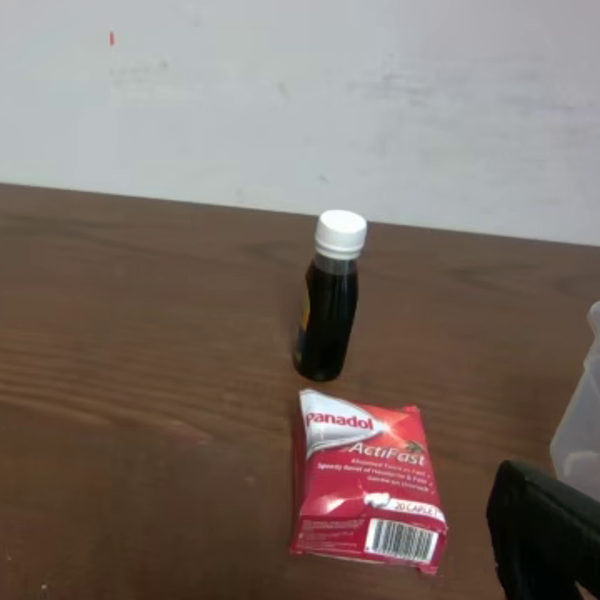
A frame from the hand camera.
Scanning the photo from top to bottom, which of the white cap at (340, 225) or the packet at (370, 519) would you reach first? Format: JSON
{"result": "the white cap"}
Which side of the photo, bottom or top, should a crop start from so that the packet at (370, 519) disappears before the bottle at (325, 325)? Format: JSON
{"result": "bottom"}
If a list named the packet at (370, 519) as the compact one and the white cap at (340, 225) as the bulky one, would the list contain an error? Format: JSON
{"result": "yes"}
